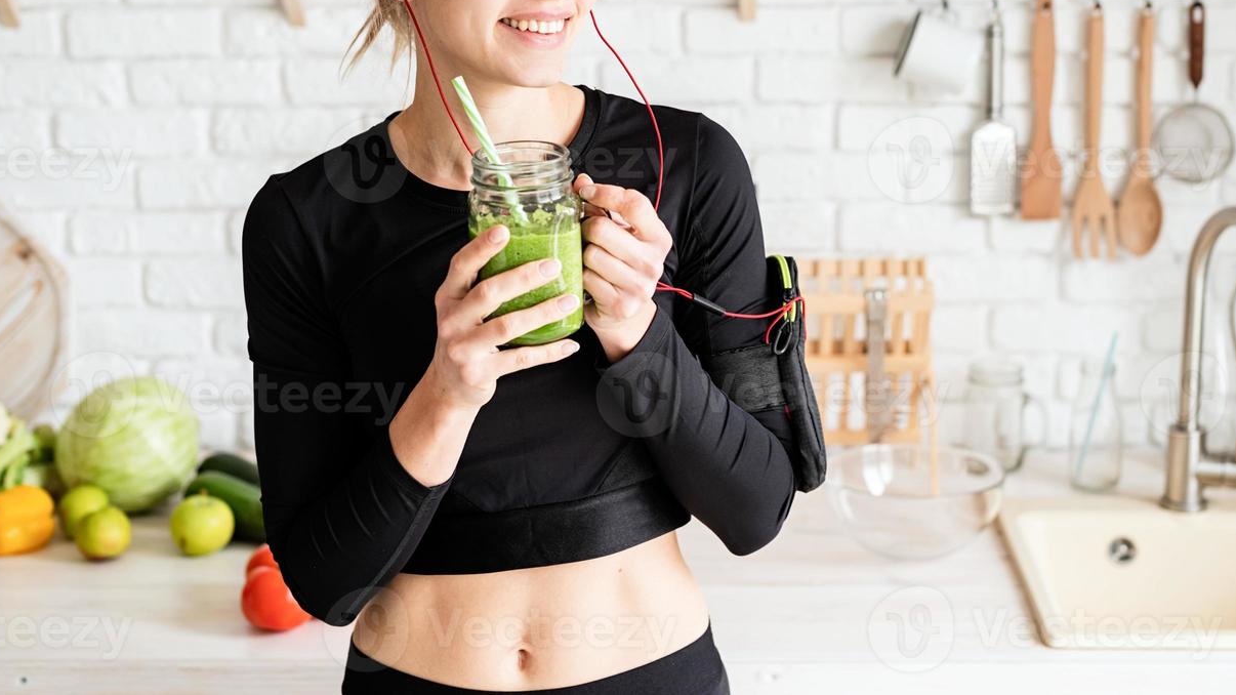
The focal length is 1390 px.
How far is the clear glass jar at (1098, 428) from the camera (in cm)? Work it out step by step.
Edge pixels: (1116, 363), (1087, 492)
True span ≈ 19.5 cm
Span in pixels = sqrt((1116 - 1087)^2 + (492 - 363)^2) = 132 px
Depth = focal length * true span / span in pixels = 1390 * 19.5 / 132 = 205.3 cm
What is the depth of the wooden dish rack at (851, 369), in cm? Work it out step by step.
Edge pixels: (866, 257), (866, 443)
True span ≈ 26.7 cm
Span in pixels = 443 - 257 = 186 px
Depth = focal length * true span / span in pixels = 1390 * 26.7 / 186 = 199.5 cm
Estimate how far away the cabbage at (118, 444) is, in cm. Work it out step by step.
Edge pixels: (54, 445), (200, 444)
True span ≈ 19.8 cm
Span in pixels = sqrt((200 - 54)^2 + (445 - 444)^2) = 146 px
Depth = focal length * true span / span in pixels = 1390 * 19.8 / 146 = 188.5 cm
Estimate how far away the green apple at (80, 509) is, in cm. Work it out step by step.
Edge pixels: (62, 529), (106, 492)
True span ≈ 7.4 cm
Span in pixels = sqrt((106 - 62)^2 + (529 - 492)^2) = 57 px
Depth = focal length * true span / span in pixels = 1390 * 7.4 / 57 = 180.5 cm
